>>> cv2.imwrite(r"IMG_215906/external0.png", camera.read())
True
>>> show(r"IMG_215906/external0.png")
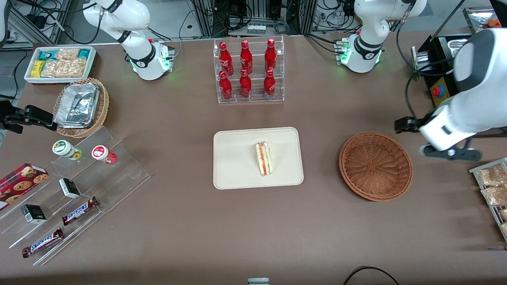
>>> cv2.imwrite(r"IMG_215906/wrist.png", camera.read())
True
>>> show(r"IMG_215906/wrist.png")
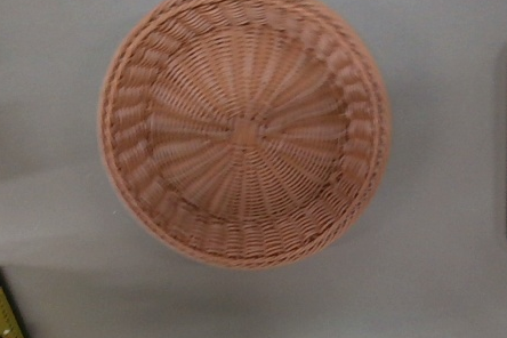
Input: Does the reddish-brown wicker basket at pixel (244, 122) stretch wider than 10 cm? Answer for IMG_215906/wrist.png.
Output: yes
